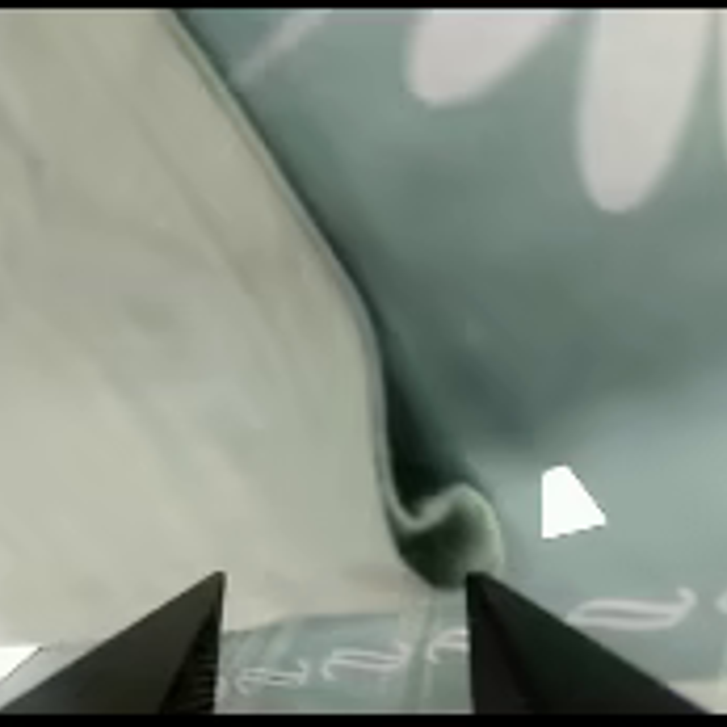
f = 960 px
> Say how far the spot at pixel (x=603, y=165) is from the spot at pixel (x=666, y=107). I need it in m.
approximately 0.012 m
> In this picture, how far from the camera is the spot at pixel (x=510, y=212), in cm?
approximately 15.3 cm
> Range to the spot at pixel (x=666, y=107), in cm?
approximately 13.6 cm
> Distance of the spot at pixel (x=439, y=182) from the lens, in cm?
approximately 15.4 cm
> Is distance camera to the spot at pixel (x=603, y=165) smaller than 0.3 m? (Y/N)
Y
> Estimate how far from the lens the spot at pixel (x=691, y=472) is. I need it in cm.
approximately 16.9 cm
